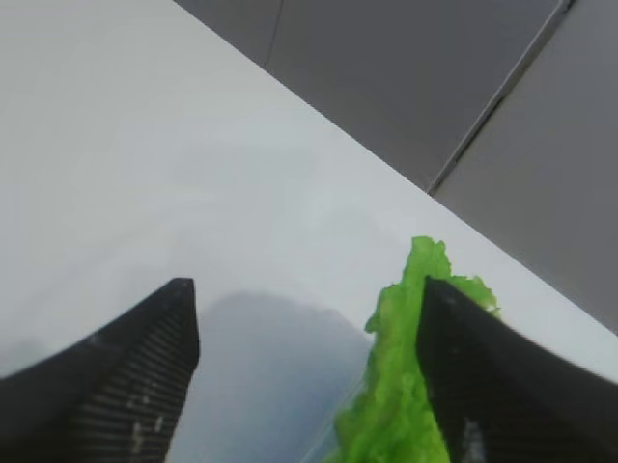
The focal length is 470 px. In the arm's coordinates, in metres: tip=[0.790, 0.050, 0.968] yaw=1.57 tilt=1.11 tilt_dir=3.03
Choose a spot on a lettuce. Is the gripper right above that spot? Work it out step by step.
Lettuce: pixel (401, 387)
Going straight down, the gripper lands at: (245, 452)
Gap right in the image ~ 0.034 m
Gap up in the image ~ -0.007 m, ignoring height (the point only appears above the landing spot because of the viewpoint)
Image right, in the arm's axes = (cos(yaw), sin(yaw)) = (cos(1.57), sin(1.57)) = (0.001, 1.000)
Image up, in the arm's axes = (-sin(yaw), cos(yaw)) = (-1.000, 0.001)
Move = gap right * image right + gap up * image up = 0.034 * (0.001, 1.000) + (-0.007) * (-1.000, 0.001) = (0.007, 0.034) m
Goal = tip + move = (0.790, 0.050) + (0.007, 0.034) = (0.797, 0.084) m
Distance to move = sqrt(0.007**2 + 0.034**2) = 0.035 m
Lined up (within 0.02 m)? 0.035 >= 0.02, so no
